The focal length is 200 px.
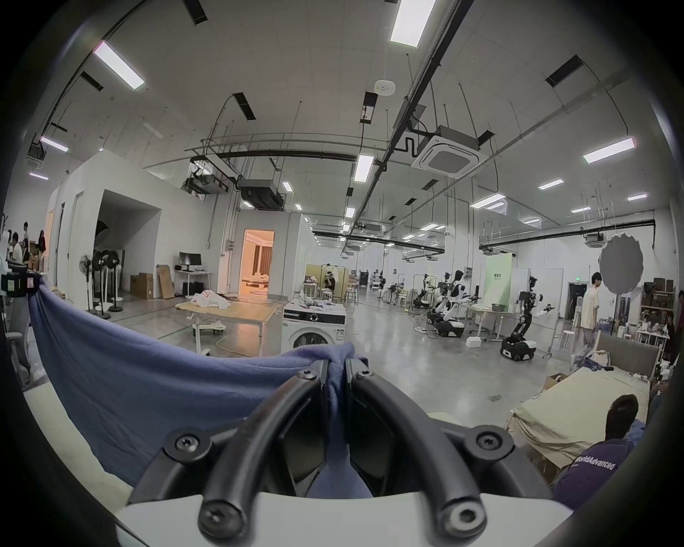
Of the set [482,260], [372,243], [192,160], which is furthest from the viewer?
[372,243]

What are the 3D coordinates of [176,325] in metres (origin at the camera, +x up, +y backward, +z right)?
(-0.899, -2.685, -2.882)

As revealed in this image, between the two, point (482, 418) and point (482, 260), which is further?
point (482, 260)

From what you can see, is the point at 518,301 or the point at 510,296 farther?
the point at 510,296

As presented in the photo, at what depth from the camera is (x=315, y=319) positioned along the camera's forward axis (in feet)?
5.95

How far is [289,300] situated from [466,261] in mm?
6236

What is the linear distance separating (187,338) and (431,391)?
3411 millimetres

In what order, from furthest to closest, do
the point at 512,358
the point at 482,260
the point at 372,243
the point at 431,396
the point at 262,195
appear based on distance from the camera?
the point at 372,243 > the point at 482,260 > the point at 262,195 > the point at 512,358 > the point at 431,396

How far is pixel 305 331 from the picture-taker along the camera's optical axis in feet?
5.93

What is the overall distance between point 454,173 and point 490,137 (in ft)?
8.53

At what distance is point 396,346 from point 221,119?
7483mm

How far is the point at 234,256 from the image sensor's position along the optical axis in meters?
6.52

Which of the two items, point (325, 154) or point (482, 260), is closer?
point (325, 154)

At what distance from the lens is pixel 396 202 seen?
887.0cm

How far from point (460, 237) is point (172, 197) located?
903.5cm

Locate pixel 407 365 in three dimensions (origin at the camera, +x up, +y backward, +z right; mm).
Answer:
(-1348, -2695, 957)

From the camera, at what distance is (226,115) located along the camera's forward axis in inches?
156.36

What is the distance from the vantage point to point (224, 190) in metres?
5.45

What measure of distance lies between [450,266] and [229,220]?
7644 millimetres

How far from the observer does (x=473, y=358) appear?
284.5 centimetres

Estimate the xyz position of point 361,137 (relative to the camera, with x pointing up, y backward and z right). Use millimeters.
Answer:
(3954, -4986, 550)

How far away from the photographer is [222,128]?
4.51 meters

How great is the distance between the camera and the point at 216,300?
73.23 inches
